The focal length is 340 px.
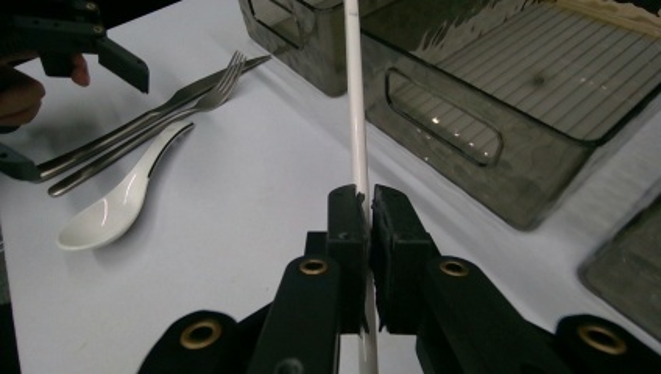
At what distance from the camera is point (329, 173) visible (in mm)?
244

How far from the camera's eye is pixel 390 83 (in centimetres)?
21.9

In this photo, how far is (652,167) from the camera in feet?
0.705

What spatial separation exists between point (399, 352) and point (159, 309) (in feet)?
0.458

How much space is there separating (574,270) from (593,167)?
58 mm

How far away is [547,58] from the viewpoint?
11.37 inches

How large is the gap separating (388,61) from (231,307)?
0.567ft

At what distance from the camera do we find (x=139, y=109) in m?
0.316

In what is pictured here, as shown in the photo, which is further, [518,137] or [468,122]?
[468,122]

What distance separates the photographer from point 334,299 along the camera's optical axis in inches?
2.31

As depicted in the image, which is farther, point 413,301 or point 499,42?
point 499,42

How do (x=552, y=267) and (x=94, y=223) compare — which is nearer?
(x=552, y=267)

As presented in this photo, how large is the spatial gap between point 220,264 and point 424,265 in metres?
0.169

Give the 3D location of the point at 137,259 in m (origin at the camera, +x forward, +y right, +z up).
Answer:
(0.221, -0.126, -0.048)

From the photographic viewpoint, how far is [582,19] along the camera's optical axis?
0.316 m

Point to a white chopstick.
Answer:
[354,100]

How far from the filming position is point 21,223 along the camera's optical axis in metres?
0.251

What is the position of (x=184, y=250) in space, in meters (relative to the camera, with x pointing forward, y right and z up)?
(0.221, -0.095, -0.041)
